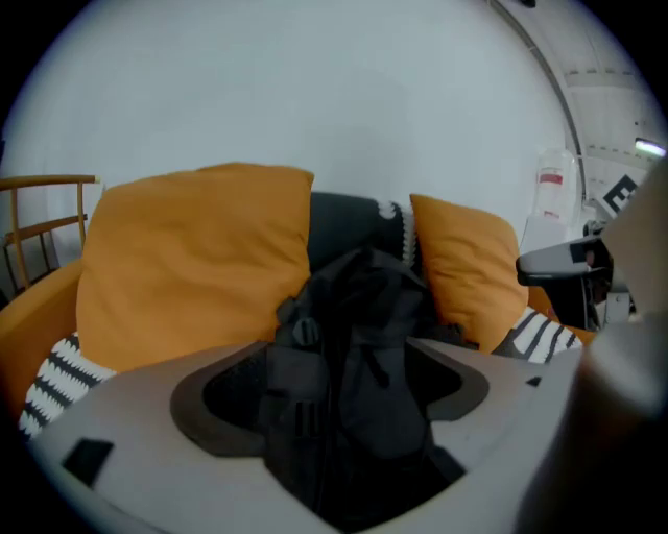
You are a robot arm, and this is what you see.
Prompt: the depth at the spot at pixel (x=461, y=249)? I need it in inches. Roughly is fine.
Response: About 11 inches

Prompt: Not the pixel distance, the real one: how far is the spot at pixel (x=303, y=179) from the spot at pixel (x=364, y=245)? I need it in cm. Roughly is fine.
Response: About 19 centimetres

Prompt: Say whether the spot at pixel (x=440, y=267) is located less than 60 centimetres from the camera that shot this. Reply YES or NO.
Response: YES

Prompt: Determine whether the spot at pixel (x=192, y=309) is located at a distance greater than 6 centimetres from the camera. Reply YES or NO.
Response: YES

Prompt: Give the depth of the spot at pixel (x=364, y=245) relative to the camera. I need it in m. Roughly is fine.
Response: About 0.35 metres

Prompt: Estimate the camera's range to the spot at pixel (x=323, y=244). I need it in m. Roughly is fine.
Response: About 0.33 metres

